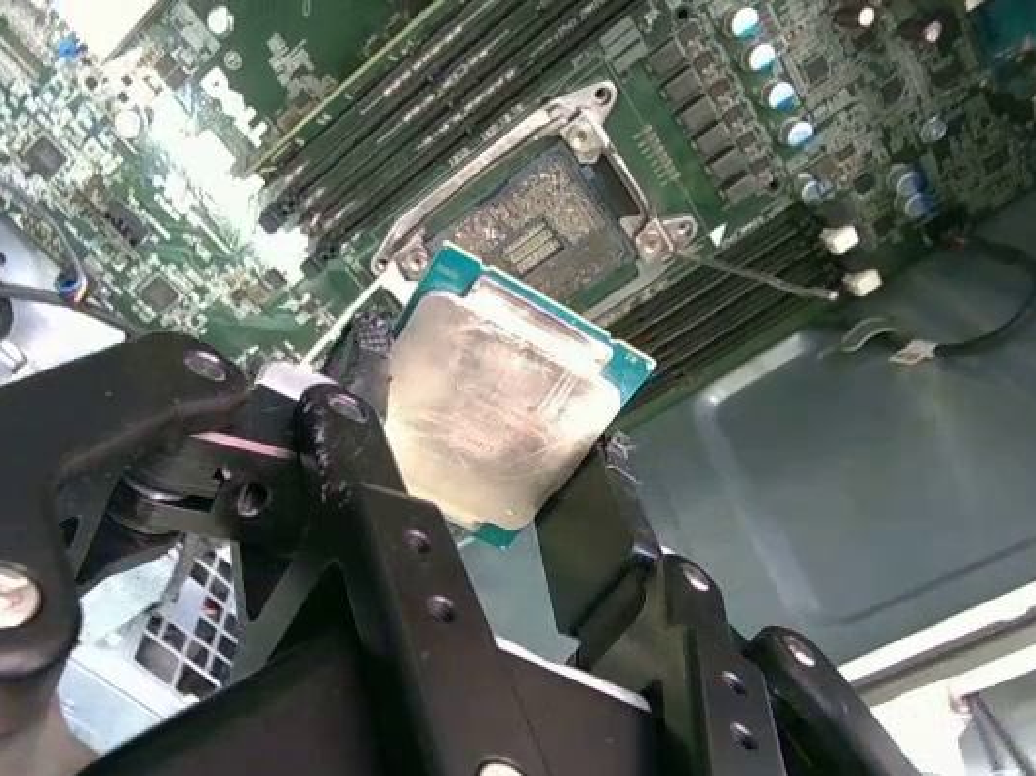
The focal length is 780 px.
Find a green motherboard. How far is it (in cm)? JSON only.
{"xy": [231, 155], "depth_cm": 26.5}
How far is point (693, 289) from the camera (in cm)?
28.7
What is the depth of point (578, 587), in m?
0.14
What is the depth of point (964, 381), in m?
0.24
